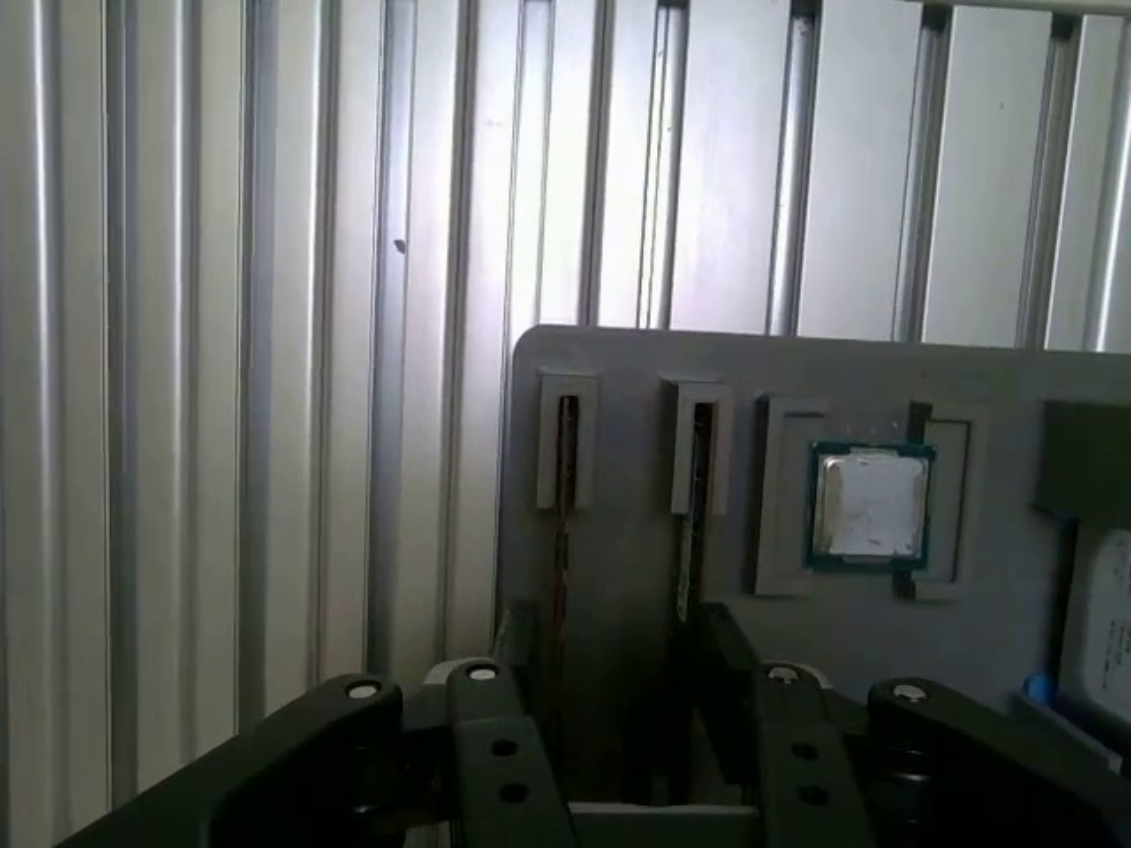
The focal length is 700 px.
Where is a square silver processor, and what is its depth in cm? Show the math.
Position in the image: (870, 504)
Opposite edges: (814, 500), (925, 507)
Apparent size = √((925 − 814)² + (507 − 500)²) = 111 px
Real size ≈ 3.3 cm
Depth = focal length × real size ÷ apparent size = 700 × 3.3 ÷ 111 = 20.8 cm
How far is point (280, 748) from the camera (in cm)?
8.8
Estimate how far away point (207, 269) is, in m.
0.206
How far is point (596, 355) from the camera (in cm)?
20.3
